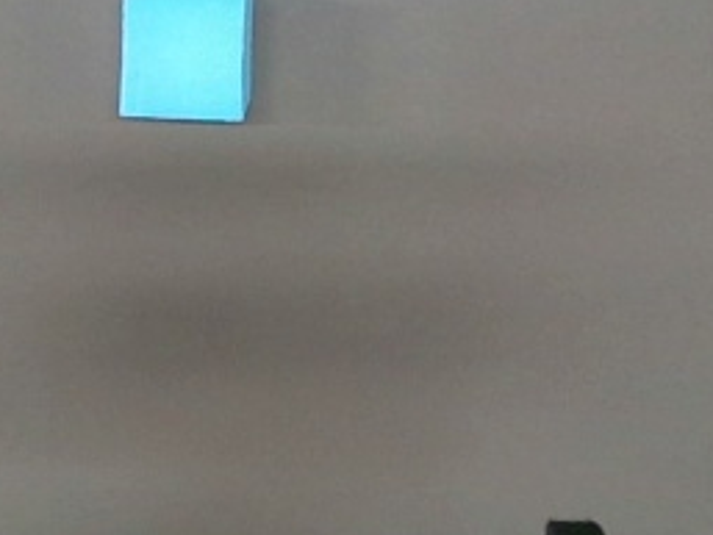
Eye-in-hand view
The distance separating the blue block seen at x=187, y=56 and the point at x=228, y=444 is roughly 24.1 cm.
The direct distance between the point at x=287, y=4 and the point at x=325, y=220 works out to 11.9 cm.
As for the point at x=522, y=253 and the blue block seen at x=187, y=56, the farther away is the point at x=522, y=253.
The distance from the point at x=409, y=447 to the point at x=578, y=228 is 15.9 cm.
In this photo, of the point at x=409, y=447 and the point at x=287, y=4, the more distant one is the point at x=409, y=447.
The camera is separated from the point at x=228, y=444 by 63.0 cm.
